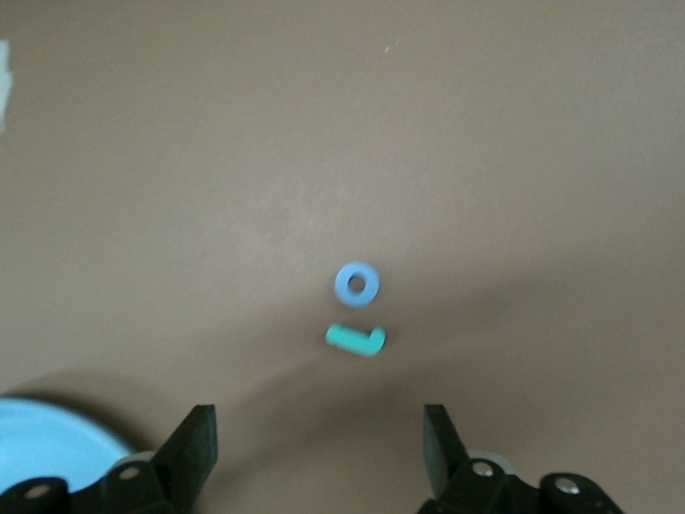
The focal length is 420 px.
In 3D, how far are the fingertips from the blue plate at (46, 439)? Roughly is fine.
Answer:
About 7 in
